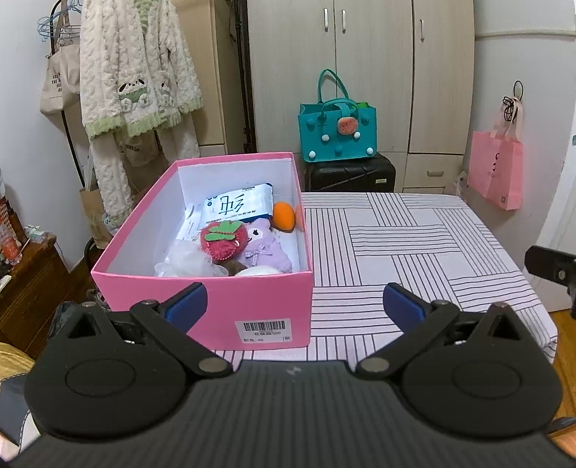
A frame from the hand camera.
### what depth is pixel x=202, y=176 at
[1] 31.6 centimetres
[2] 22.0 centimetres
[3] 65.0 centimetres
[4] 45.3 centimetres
[4]

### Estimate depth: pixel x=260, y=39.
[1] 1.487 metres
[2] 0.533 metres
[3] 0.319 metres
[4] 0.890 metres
[4]

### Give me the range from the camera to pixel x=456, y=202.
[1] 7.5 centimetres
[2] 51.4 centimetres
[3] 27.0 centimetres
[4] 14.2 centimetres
[2]

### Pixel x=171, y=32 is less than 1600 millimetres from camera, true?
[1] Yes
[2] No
[1]

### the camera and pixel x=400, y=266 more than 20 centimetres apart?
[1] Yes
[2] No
[1]

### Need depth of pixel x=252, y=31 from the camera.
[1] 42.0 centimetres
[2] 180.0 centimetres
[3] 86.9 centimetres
[3]

